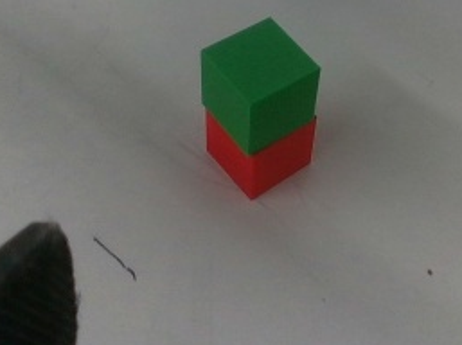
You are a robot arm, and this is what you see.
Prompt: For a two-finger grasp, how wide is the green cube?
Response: 6.9 centimetres

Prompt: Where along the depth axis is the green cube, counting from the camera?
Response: 45.7 centimetres

